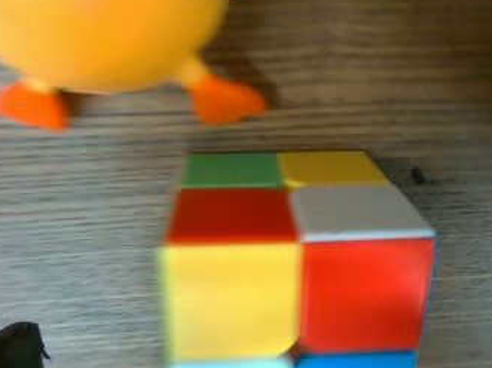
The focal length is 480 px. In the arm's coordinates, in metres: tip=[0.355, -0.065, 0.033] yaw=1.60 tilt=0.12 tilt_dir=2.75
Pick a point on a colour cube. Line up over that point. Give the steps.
Colour cube: at (298, 258)
Spot straight below the gripper: (273, 346)
Error right in the picture ≈ 0.005 m
Error up in the picture ≈ 0.021 m
Picture right, in the arm's axes = (cos(yaw), sin(yaw)) = (cos(1.60), sin(1.60)) = (-0.029, 1.000)
Picture up, in the arm's axes = (-sin(yaw), cos(yaw)) = (-1.000, -0.029)
Move = error right × picture right + error up × picture up = 0.005 × (-0.029, 1.000) + 0.021 × (-1.000, -0.029) = (-0.021, 0.004) m
Goal = tip + move = (0.355, -0.065) + (-0.021, 0.004) = (0.334, -0.061) m
Distance to move = √((-0.021)² + 0.004²) = 0.021 m
Lined up to begin with (within 0.02 m)? 0.021 ≥ 0.02, so no
